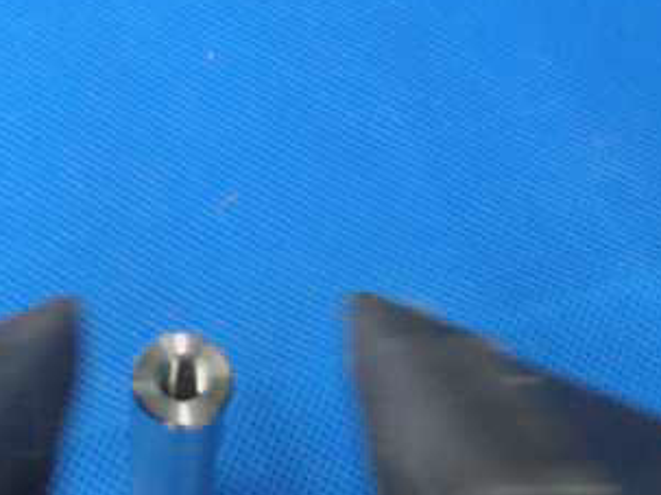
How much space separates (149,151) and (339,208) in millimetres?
32

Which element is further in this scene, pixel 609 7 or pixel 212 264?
pixel 609 7

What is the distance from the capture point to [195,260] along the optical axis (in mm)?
216

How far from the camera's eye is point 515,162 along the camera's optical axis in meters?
0.23

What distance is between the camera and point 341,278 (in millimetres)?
217

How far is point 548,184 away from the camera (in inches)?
9.06

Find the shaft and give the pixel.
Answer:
[175, 439]

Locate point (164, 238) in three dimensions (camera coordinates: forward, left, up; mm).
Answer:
(217, 25, 1)

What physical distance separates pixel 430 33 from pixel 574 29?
0.082 feet

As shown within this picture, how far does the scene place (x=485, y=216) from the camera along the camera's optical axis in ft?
0.74

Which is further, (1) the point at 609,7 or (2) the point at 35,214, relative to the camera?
(1) the point at 609,7

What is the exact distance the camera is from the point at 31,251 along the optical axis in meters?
0.21

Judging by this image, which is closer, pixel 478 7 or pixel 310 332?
pixel 310 332

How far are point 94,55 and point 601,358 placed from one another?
0.311 ft

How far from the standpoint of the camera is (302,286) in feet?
0.71

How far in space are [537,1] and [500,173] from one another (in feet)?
0.12

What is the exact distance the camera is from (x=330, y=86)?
236mm

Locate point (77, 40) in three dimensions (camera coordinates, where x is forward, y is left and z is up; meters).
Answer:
(0.235, 0.042, 0.035)
